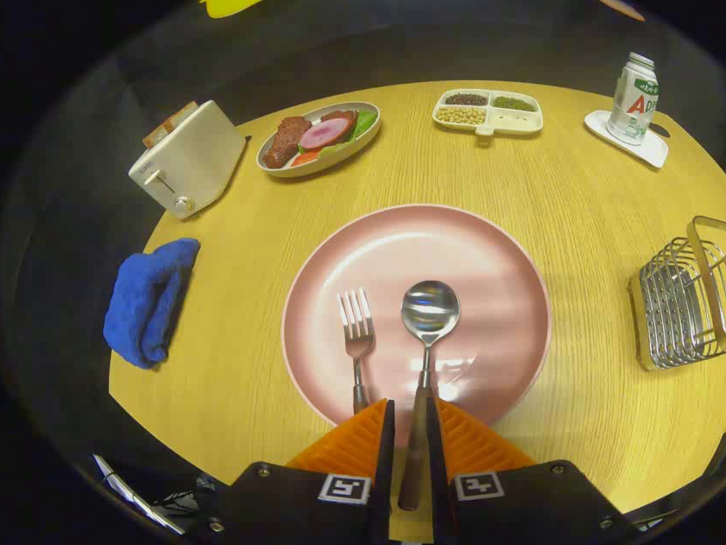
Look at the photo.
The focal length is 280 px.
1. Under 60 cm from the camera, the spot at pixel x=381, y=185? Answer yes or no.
yes
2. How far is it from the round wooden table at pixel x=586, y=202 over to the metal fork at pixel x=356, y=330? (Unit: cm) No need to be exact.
27 cm
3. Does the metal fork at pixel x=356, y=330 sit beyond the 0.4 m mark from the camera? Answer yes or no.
no
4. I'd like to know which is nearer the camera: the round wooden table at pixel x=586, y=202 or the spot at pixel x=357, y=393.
the spot at pixel x=357, y=393
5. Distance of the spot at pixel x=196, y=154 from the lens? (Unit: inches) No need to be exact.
14 in
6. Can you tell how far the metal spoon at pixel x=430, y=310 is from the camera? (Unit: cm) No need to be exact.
21 cm
